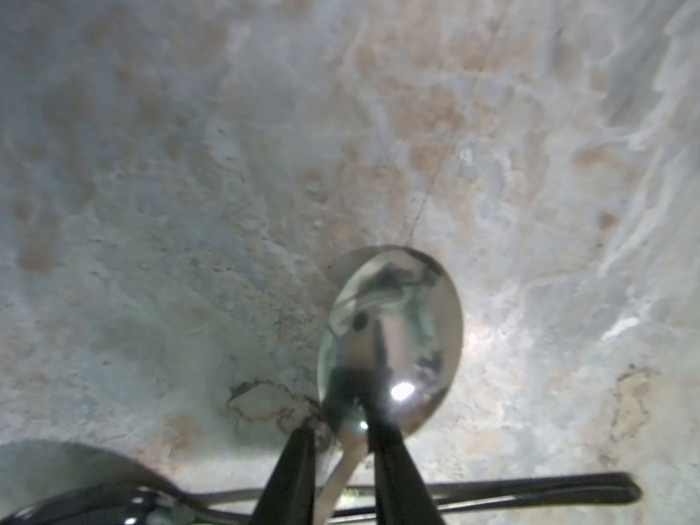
depth from camera for the black spoon seen at (530, 491)
I need it in inches.
4.3 inches

Tell me which of the spot at pixel (457, 437) and the spot at pixel (306, 89) sits nearer to the lens.
the spot at pixel (306, 89)

Give me the depth of the desk seen at (147, 180). I need it in inches.
3.0 inches

